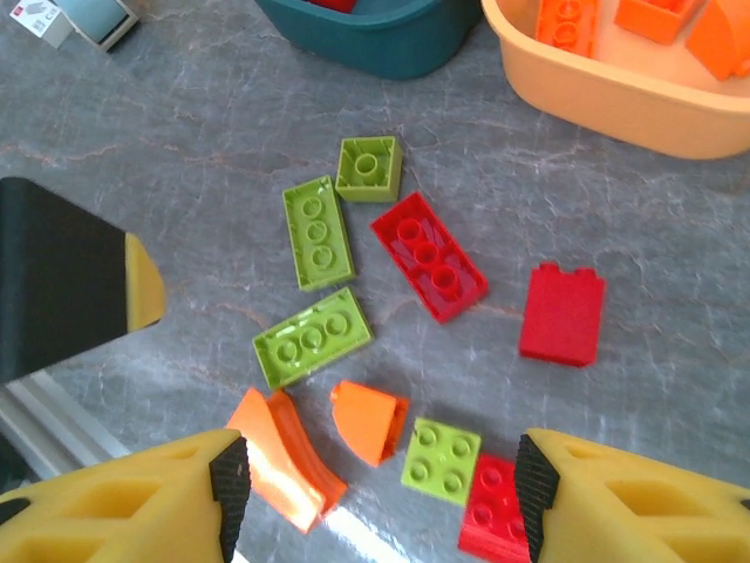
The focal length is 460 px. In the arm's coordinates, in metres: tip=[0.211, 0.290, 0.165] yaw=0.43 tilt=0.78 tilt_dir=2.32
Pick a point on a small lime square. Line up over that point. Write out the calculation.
Small lime square: pixel (441, 453)
Where the gripper would land: (462, 426)
Gap right in the image ~ -0.010 m
Gap up in the image ~ -0.012 m
Image right, in the arm's axes = (cos(yaw), sin(yaw)) = (cos(0.43), sin(0.43)) = (0.909, 0.417)
Image up, in the arm's axes = (-sin(yaw), cos(yaw)) = (-0.417, 0.909)
Move = gap right * image right + gap up * image up = -0.010 * (0.909, 0.417) + (-0.012) * (-0.417, 0.909) = (-0.004, -0.015) m
New position = tip + move = (0.211, 0.290) + (-0.004, -0.015) = (0.207, 0.275) m
Distance to move = sqrt((-0.004)**2 + (-0.015)**2) = 0.016 m
Already lined up (within 0.02 m)? 0.016 < 0.02, so yes
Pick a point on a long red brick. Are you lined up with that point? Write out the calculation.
Long red brick: pixel (429, 257)
Where the gripper would land: (462, 426)
Gap right in the image ~ -0.014 m
Gap up in the image ~ 0.085 m
Image right, in the arm's axes = (cos(yaw), sin(yaw)) = (cos(0.43), sin(0.43)) = (0.909, 0.417)
Image up, in the arm's axes = (-sin(yaw), cos(yaw)) = (-0.417, 0.909)
Move = gap right * image right + gap up * image up = -0.014 * (0.909, 0.417) + 0.085 * (-0.417, 0.909) = (-0.048, 0.071) m
New position = tip + move = (0.211, 0.290) + (-0.048, 0.071) = (0.163, 0.361) m
Distance to move = sqrt((-0.048)**2 + 0.071**2) = 0.086 m
Lined up (within 0.02 m)? 0.086 >= 0.02, so no
